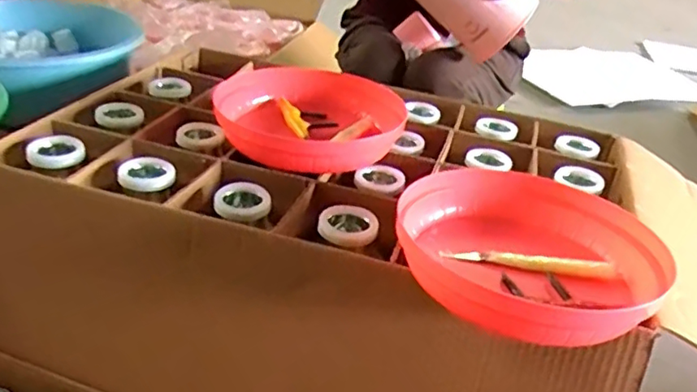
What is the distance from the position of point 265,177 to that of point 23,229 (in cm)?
26.4

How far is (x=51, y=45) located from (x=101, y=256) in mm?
629

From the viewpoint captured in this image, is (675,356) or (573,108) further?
(573,108)

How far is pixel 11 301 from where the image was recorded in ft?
2.33

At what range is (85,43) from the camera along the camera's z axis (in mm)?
1074

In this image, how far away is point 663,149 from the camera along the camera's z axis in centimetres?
178.2

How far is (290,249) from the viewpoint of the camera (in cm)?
56.8

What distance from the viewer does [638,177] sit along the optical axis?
2.474ft

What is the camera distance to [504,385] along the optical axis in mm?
560

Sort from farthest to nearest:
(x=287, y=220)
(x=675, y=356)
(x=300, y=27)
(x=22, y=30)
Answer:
(x=300, y=27)
(x=22, y=30)
(x=675, y=356)
(x=287, y=220)

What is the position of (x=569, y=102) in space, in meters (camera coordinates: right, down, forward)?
(0.756, -0.319, 2.086)

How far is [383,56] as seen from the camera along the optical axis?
1039mm

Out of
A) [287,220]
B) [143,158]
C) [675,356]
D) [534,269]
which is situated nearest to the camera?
[534,269]

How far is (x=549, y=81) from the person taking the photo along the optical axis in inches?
83.81

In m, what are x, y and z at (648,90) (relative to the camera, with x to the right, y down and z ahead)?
(1.120, -0.394, 2.281)

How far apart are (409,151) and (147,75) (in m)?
0.40

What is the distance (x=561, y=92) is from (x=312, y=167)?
1669mm

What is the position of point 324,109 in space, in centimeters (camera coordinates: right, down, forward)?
(-3.4, -12.2, 85.4)

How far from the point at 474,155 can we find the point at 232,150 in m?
0.31

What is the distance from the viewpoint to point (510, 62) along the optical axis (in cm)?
121.0

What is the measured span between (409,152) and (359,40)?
0.42 meters

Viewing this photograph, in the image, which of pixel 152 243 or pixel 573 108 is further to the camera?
pixel 573 108

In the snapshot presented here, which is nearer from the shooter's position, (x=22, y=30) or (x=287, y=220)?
(x=287, y=220)
